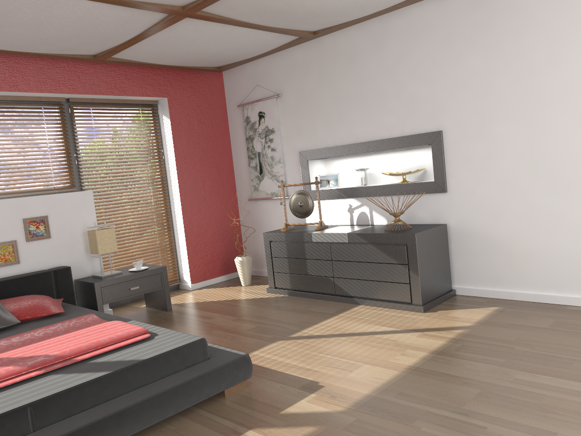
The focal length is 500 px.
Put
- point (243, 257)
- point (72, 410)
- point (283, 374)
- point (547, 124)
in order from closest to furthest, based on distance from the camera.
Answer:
1. point (72, 410)
2. point (283, 374)
3. point (547, 124)
4. point (243, 257)

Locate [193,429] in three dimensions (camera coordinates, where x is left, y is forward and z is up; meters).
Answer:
(0.46, 2.39, -1.00)

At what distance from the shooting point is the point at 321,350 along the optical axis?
325 cm

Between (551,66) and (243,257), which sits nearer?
(551,66)

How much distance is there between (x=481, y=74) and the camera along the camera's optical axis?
384cm

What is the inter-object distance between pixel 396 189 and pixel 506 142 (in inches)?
40.3

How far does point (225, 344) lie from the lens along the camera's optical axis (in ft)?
11.7

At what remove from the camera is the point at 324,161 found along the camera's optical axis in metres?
5.36

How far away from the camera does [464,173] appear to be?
13.3 ft

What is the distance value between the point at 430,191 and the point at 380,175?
736 mm

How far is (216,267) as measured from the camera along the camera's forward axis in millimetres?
5805

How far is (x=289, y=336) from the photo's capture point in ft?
11.8

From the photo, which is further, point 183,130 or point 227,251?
point 227,251

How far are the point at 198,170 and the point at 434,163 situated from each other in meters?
2.67

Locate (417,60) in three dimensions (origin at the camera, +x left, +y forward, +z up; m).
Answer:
(-1.06, 4.19, 1.31)

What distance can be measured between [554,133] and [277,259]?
259cm

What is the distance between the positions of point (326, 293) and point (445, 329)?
4.40ft

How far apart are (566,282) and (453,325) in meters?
0.93

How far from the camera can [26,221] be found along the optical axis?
426 cm

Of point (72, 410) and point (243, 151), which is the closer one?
point (72, 410)

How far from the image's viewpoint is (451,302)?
4011mm

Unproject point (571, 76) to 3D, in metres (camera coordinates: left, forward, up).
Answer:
(-1.91, 3.42, 0.96)

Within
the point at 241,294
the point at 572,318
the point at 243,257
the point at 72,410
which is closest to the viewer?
the point at 72,410
